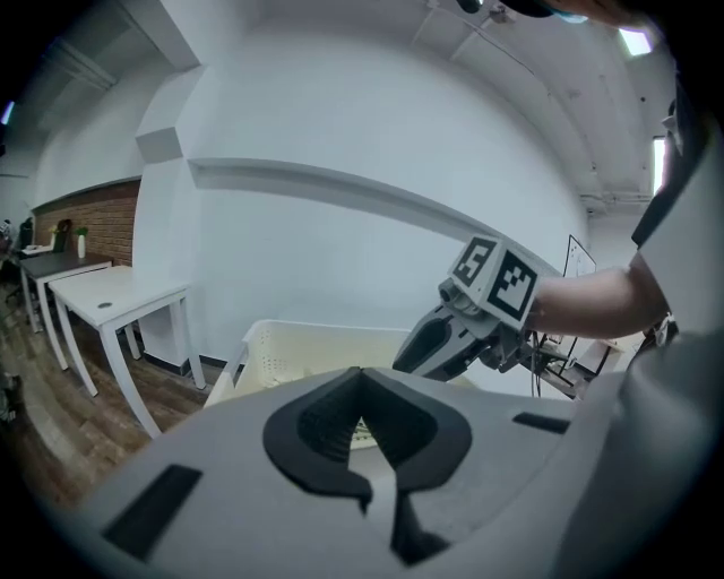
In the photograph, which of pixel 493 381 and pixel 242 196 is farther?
pixel 242 196

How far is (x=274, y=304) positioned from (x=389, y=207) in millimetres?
995

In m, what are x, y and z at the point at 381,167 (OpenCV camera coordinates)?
(0.106, -0.690, 0.861)

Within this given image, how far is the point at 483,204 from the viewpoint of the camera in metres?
1.064

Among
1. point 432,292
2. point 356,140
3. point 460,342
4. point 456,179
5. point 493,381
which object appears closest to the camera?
point 460,342

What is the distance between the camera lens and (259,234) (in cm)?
92.7

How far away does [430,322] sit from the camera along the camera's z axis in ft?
0.743

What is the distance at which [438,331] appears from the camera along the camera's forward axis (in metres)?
0.222

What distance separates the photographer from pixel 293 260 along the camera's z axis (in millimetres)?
1008

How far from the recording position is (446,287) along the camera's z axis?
20.0 cm

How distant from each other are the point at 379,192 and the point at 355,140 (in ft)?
1.148

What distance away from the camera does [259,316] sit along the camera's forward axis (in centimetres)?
103.5

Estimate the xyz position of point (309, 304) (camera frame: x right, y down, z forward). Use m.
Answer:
(-0.354, 0.112, 1.090)

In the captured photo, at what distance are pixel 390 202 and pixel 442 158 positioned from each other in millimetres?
482

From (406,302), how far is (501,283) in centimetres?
113.8

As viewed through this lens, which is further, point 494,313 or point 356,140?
point 356,140

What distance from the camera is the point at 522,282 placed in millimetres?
130

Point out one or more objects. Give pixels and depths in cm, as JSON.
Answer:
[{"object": "basket", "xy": [283, 339], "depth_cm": 33.0}]
